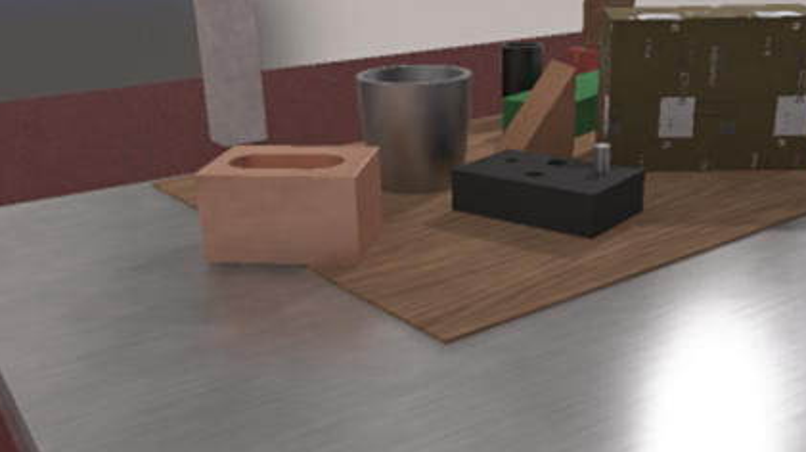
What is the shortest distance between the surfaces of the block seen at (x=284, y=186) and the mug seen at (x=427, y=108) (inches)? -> 2 inches
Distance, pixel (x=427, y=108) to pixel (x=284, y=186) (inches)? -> 5 inches
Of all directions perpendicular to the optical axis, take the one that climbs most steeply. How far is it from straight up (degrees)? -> 18 deg
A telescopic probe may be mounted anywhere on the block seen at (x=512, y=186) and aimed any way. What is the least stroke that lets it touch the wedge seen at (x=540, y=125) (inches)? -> 2 inches
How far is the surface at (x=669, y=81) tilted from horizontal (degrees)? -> 90 deg
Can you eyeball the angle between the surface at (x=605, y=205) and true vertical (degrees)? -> 0 deg
